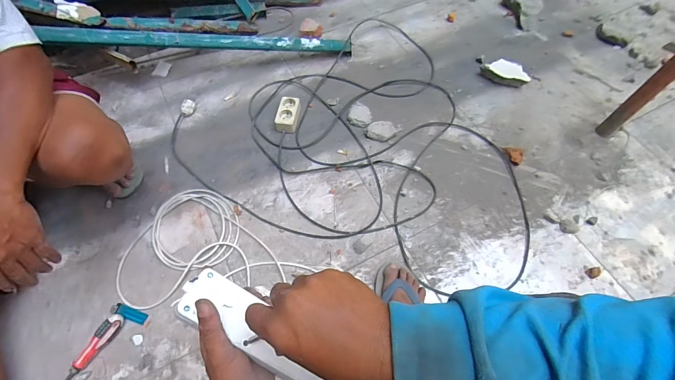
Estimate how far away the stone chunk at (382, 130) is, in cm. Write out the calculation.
Opposite edges: (365, 129), (397, 133)
Physical size ≈ 9.3 cm
Size in the image = √((397 - 365)² + (133 - 129)²) = 32 px
Focal length ≈ 330 px
Distance from the camera = focal length × physical size / size in the image = 330 × 9.3 / 32 = 95.9 cm
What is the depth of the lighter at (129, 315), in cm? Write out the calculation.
Opposite edges: (111, 307), (146, 321)
Physical size ≈ 8.1 cm
Size in the image = √((146 - 111)² + (321 - 307)²) = 38 px
Distance from the camera = focal length × physical size / size in the image = 330 × 8.1 / 38 = 70.3 cm
